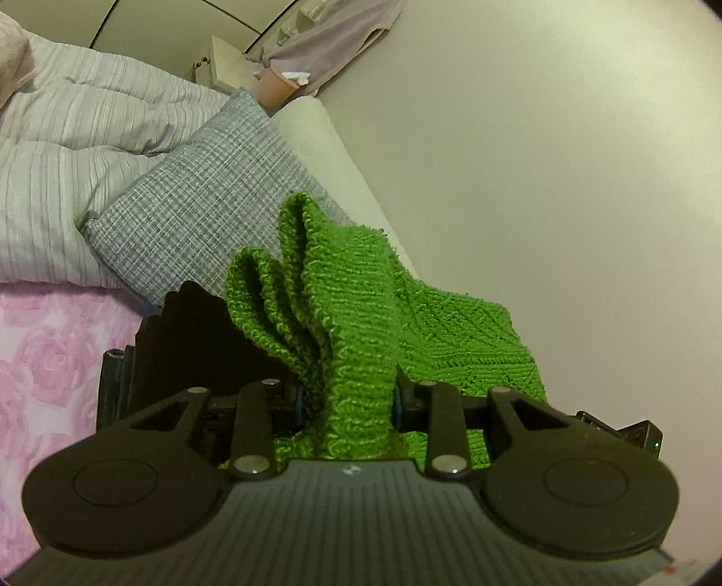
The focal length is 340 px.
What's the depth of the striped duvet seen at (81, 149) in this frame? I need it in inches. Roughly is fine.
15 inches
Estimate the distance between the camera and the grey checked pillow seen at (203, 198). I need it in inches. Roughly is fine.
18 inches
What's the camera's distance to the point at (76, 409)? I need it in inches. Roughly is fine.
12 inches
